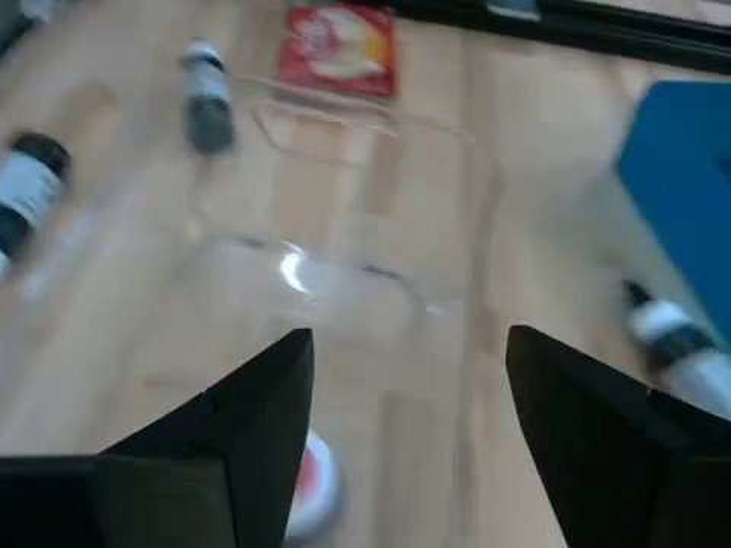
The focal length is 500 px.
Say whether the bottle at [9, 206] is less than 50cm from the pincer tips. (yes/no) yes
